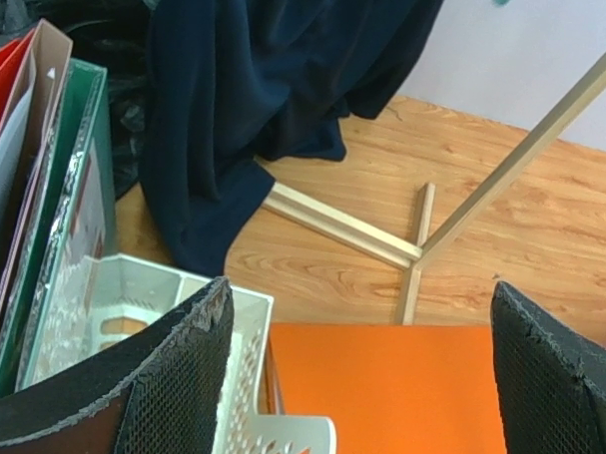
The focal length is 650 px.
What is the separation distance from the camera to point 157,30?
38.6cm

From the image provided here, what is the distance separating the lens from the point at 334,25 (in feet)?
1.917

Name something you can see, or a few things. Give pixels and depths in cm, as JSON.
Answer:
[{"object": "orange binder", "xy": [393, 448], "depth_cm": 59.5}, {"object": "wooden table", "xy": [557, 237], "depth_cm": 92.2}]

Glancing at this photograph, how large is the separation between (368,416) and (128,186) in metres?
0.320

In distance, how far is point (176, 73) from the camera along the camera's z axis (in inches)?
15.45

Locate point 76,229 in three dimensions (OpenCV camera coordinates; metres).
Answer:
(-0.113, 0.001, 0.338)

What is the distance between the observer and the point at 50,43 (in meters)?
0.378

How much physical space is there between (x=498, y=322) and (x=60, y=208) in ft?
0.792

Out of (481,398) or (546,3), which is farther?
(546,3)

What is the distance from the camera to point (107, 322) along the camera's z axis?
614mm

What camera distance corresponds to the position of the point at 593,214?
0.984m

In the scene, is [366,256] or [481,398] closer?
[481,398]

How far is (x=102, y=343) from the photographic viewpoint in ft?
1.965

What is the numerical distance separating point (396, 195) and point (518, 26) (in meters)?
0.296

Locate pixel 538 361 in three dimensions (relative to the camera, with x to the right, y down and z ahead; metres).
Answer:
(0.040, 0.023, 0.106)

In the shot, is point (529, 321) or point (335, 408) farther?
point (335, 408)

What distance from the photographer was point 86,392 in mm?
87

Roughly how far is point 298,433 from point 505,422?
0.270 meters
